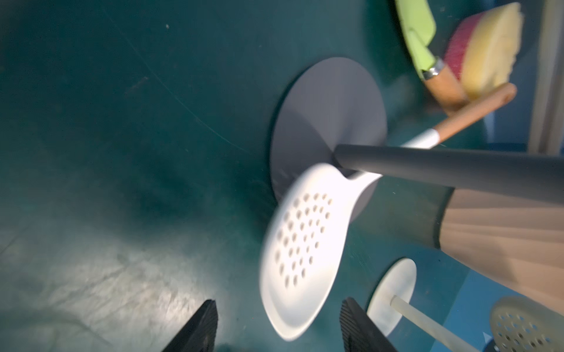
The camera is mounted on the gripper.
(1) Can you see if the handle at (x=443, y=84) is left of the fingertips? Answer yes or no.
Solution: no
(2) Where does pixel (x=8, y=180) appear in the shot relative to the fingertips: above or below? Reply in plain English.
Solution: In the shot, pixel (x=8, y=180) is above the fingertips.
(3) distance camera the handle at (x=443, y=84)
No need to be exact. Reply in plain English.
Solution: Its depth is about 20 cm.
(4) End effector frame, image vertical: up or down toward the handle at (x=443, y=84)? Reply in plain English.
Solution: That's a move up.
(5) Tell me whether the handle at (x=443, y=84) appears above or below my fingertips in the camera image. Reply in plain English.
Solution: In the camera image, the handle at (x=443, y=84) is above the fingertips.
